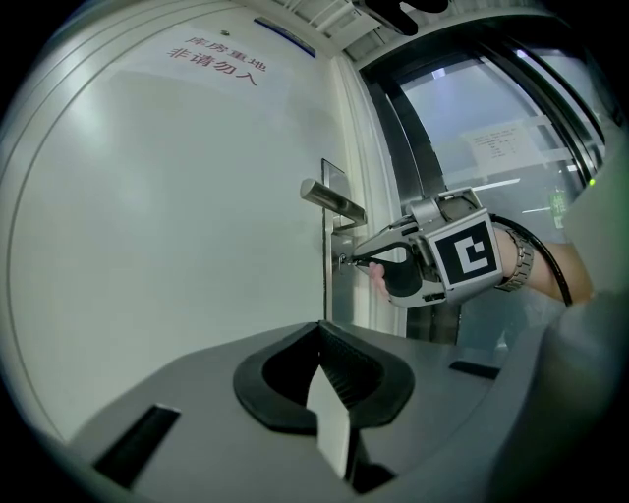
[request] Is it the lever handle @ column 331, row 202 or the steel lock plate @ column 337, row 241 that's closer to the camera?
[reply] The lever handle
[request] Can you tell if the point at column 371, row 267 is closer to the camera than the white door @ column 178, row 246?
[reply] No
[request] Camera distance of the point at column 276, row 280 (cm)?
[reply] Approximately 17.9 cm
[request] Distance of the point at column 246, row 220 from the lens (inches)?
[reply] Approximately 6.4 in
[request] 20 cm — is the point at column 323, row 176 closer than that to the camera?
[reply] No
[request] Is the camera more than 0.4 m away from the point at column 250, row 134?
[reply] No
